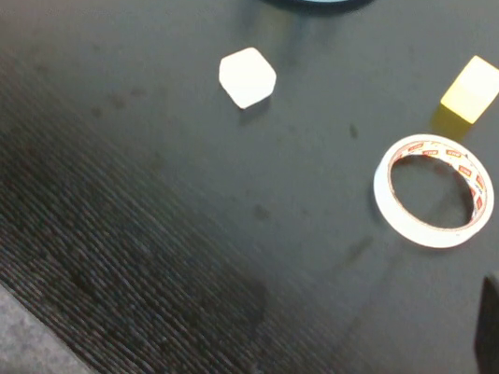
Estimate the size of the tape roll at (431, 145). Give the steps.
Physical size ≈ 9.3 cm
Edge pixels: (390, 148), (475, 233)
Size in the image = √((475 - 390)² + (233 - 148)²) = 120 px
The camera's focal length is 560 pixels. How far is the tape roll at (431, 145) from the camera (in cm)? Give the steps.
Depth = focal length × physical size / size in the image = 560 × 9.3 / 120 = 43.4 cm
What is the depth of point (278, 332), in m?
0.38
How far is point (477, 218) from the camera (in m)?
0.45
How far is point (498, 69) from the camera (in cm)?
55.9
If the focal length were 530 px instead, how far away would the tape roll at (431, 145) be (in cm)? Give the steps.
Depth = focal length × physical size / size in the image = 530 × 9.3 / 120 = 41.1 cm
